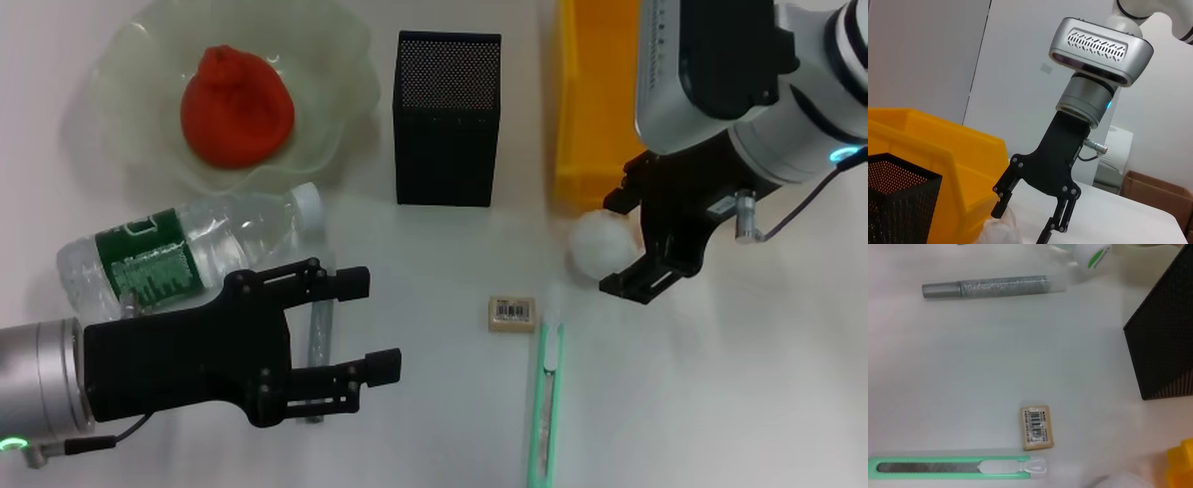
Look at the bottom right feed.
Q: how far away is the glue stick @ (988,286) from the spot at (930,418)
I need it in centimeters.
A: 12 cm
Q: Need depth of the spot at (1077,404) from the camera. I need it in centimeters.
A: 26 cm
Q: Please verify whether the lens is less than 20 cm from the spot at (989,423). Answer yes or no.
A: no
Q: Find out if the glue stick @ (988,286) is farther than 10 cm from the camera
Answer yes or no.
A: yes
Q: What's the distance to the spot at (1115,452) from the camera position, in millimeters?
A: 245 mm
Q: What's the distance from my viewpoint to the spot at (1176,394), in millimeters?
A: 256 mm
